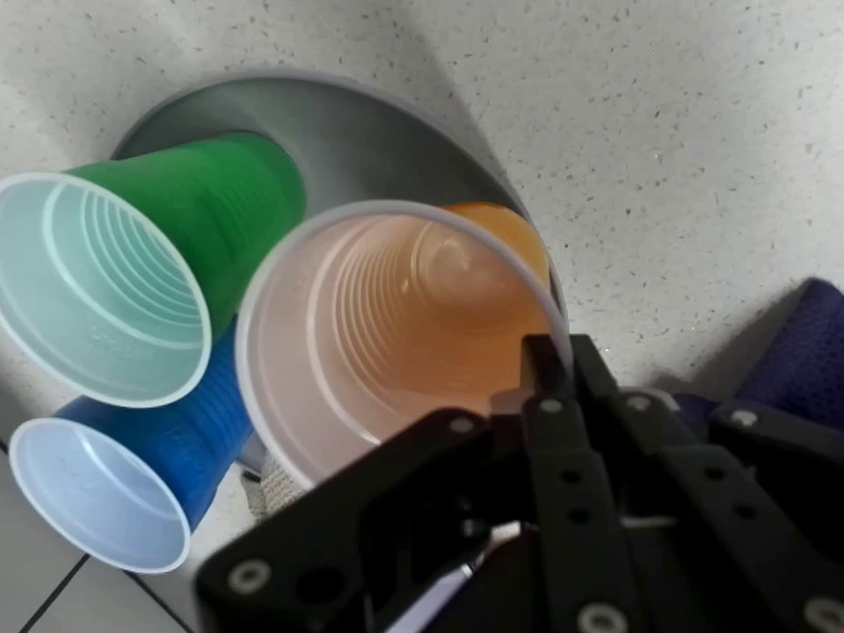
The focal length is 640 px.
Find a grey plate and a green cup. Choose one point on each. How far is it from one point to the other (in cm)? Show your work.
Grey plate: at (371, 152), depth ≈ 29.5 cm
Green cup: at (121, 244), depth ≈ 28.0 cm
Offset in the image plane ≈ 11.6 cm
Depth offset = 29.5 − 28.0 = 1.5 cm
Distance = √(offset in the image plane² + depth offset²) = √(11.6² + 1.5²) = 11.7 cm
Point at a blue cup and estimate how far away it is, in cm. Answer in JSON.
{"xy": [94, 498], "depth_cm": 32.2}
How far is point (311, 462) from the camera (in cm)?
19.1
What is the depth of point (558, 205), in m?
0.29
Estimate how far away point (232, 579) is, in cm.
8.3
